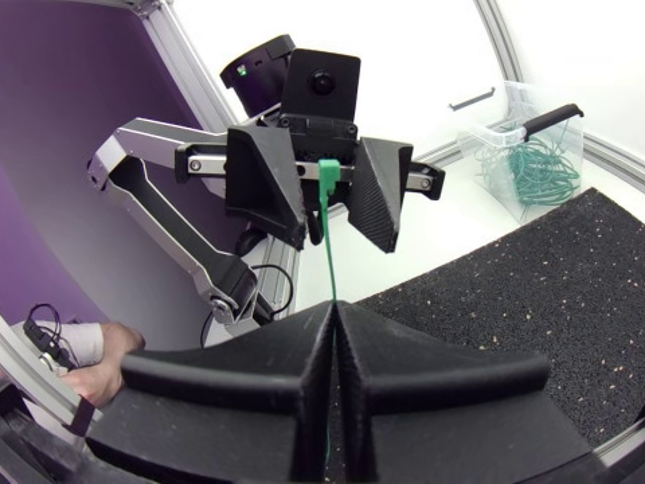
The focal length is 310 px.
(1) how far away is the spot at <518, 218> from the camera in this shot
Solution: 16.8 inches.
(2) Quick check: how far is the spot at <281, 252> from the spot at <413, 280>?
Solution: 13.5 inches.
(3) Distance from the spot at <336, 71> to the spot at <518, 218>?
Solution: 16.3 inches.
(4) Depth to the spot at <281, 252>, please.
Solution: 27.6 inches.
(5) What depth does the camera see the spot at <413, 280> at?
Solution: 17.9 inches.
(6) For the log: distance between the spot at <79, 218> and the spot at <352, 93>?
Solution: 58.1 inches.
